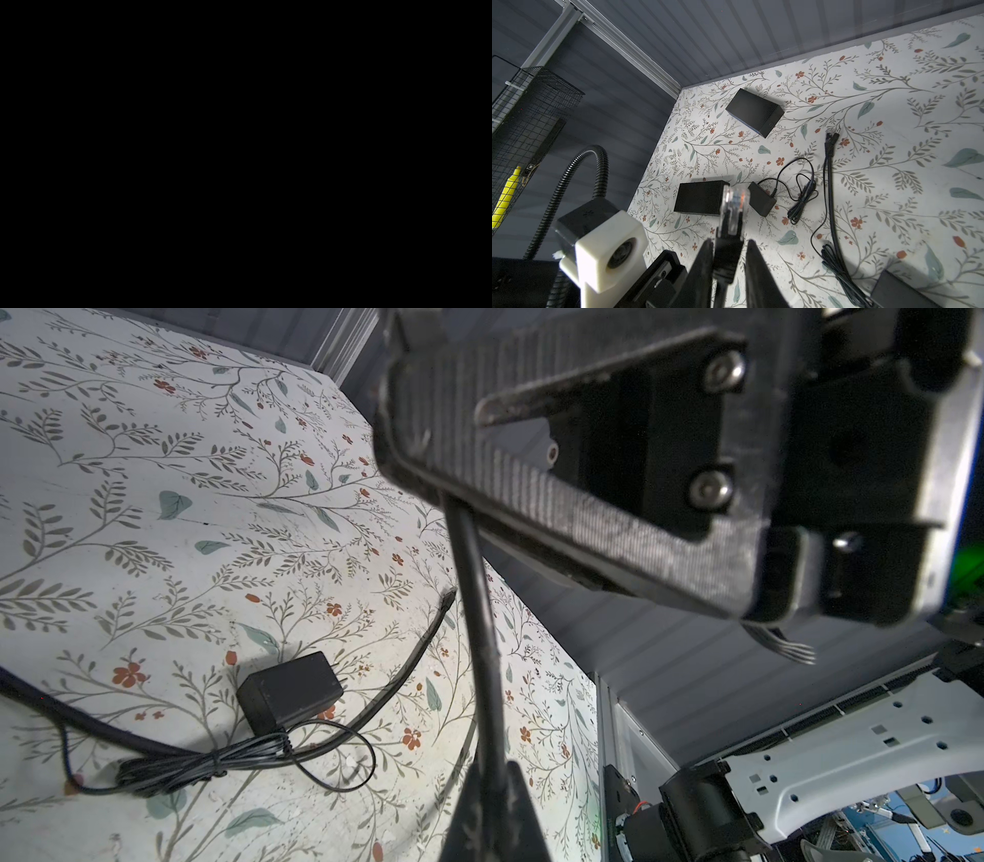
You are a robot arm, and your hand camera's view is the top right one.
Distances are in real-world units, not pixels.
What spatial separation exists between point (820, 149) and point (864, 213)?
10.7 cm

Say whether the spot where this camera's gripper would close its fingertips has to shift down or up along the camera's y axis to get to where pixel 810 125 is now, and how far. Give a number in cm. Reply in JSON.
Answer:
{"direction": "up", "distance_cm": 9.4}

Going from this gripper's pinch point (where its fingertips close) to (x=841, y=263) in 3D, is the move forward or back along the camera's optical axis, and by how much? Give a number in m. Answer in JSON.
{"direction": "forward", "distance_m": 0.125}

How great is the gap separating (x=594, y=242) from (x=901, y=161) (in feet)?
1.10

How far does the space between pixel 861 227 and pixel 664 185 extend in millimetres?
479

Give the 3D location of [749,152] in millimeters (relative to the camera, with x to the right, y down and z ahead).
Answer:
(46, 5, 385)

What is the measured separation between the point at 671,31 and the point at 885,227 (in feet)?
2.08

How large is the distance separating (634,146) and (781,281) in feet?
2.09

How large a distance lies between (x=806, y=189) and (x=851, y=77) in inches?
8.30

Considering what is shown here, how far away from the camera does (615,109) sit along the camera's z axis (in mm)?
617

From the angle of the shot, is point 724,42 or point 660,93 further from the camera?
point 660,93

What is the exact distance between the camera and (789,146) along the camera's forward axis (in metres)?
0.33

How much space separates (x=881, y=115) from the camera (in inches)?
10.30

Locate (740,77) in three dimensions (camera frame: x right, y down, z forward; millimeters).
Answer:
(33, -203, 516)

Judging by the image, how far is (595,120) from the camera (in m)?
0.57

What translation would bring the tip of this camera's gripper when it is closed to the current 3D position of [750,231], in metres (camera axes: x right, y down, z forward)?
(0.041, 0.088, 0.220)

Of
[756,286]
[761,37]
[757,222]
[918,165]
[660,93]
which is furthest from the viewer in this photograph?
[660,93]

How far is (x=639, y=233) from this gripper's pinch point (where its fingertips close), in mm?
64

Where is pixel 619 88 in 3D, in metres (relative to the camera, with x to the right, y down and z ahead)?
(-0.397, -0.211, 0.627)

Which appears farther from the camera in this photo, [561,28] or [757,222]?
[561,28]

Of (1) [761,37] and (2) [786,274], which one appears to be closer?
(2) [786,274]

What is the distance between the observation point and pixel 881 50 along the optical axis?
29.9cm

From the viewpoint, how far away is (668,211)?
0.47 metres

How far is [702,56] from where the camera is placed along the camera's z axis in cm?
56.5

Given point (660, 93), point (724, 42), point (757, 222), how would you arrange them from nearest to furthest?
point (757, 222), point (724, 42), point (660, 93)

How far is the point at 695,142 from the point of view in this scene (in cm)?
52.1

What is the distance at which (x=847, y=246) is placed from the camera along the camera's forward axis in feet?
0.74
